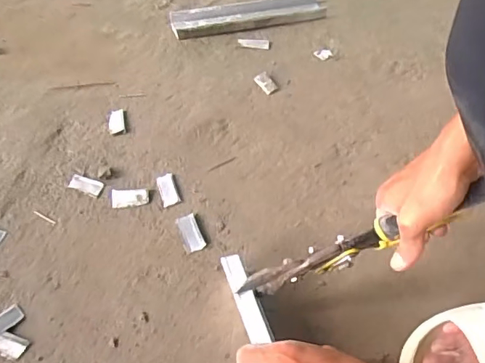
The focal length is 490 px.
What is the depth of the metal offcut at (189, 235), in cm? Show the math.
Edge pixels: (184, 216), (198, 251)
Real size ≈ 4.2 cm
Apparent size = √((198 − 184)² + (251 − 216)²) = 38 px
Distance = focal length × real size ÷ apparent size = 490 × 4.2 ÷ 38 = 54.2 cm
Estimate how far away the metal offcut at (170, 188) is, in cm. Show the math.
Edge pixels: (163, 175), (173, 205)
Real size ≈ 3.8 cm
Apparent size = √((173 − 163)² + (205 − 175)²) = 32 px
Distance = focal length × real size ÷ apparent size = 490 × 3.8 ÷ 32 = 58.2 cm
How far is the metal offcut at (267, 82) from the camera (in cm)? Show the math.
Edge pixels: (258, 74), (274, 92)
Real size ≈ 3.4 cm
Apparent size = √((274 − 258)² + (92 − 74)²) = 24 px
Distance = focal length × real size ÷ apparent size = 490 × 3.4 ÷ 24 = 69.4 cm
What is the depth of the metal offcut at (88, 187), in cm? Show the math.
Edge pixels: (70, 179), (101, 191)
Real size ≈ 4.0 cm
Apparent size = √((101 − 70)² + (191 − 179)²) = 33 px
Distance = focal length × real size ÷ apparent size = 490 × 4.0 ÷ 33 = 59.4 cm
